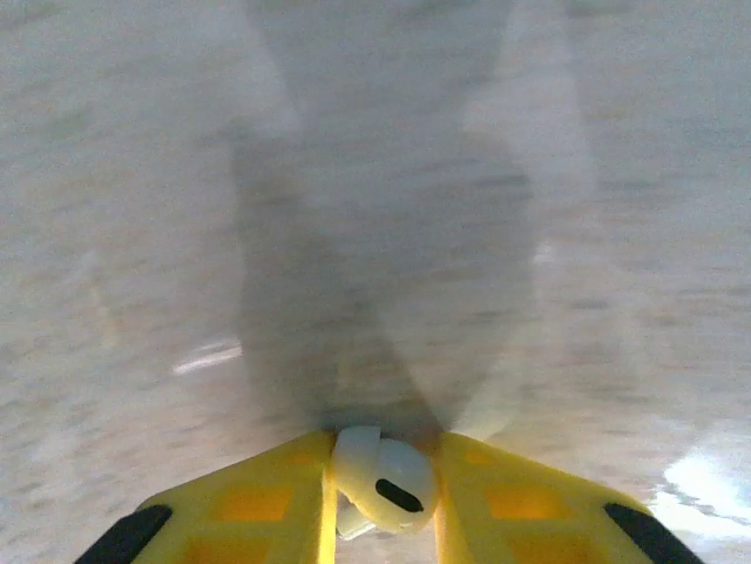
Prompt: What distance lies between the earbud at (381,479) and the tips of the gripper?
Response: 1.3 centimetres

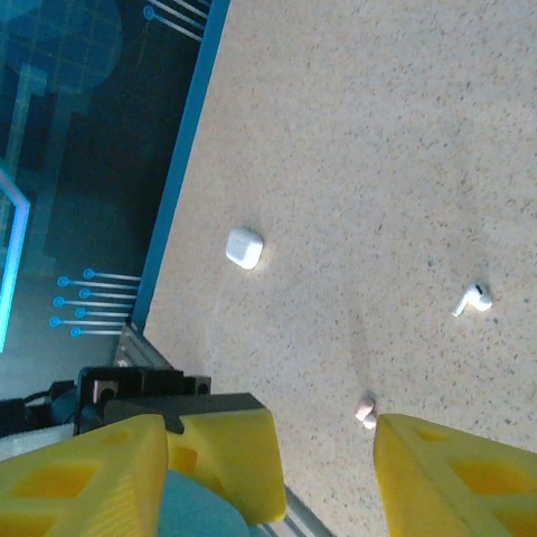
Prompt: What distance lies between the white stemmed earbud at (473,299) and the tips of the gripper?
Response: 29.5 centimetres

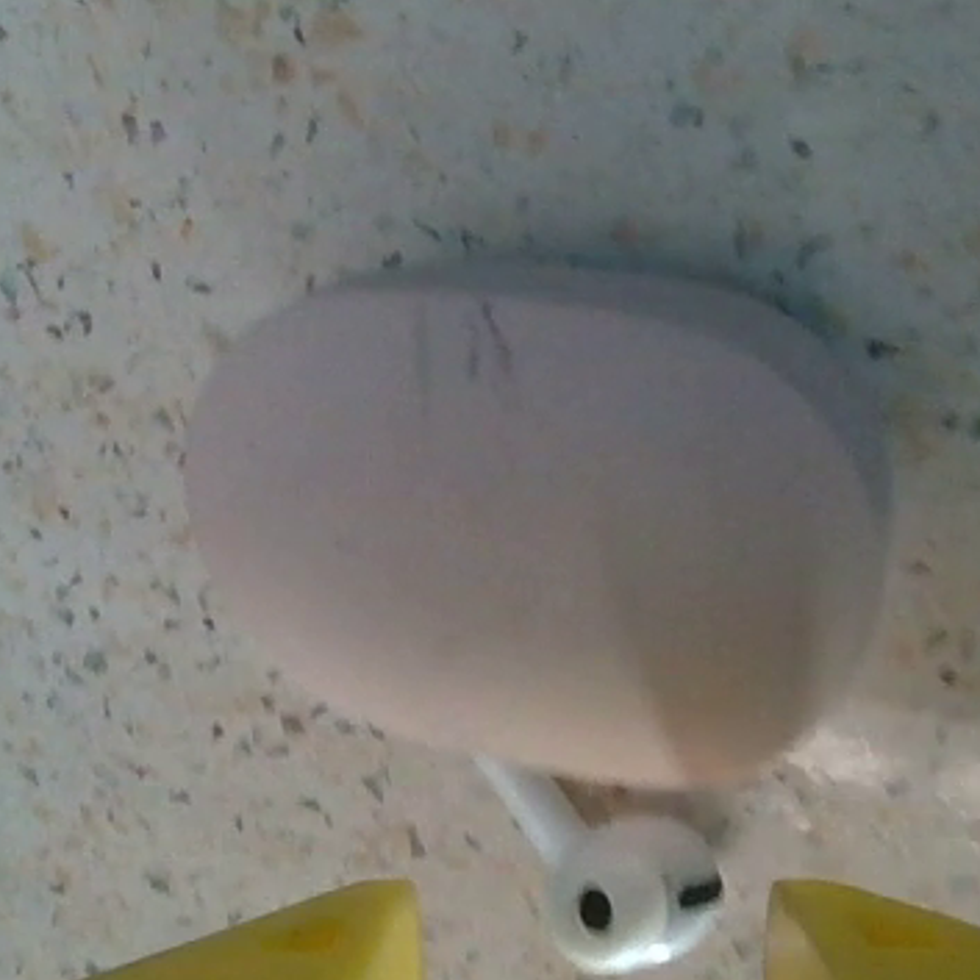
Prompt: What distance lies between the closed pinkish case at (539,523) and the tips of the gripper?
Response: 3.7 centimetres

